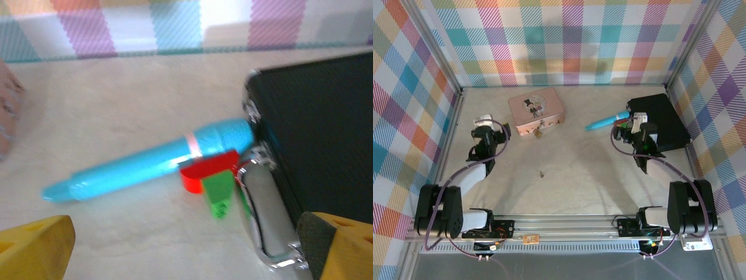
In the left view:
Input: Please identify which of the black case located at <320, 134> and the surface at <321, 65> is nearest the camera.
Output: The black case located at <320, 134>.
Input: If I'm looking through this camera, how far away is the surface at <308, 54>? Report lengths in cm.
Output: 39.0cm.
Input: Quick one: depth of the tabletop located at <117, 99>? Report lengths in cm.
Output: 36.3cm.
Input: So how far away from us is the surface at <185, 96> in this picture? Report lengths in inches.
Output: 13.8in.
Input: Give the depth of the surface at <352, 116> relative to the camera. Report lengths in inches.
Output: 8.3in.
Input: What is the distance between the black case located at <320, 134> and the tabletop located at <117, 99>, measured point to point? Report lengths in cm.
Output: 28.5cm.
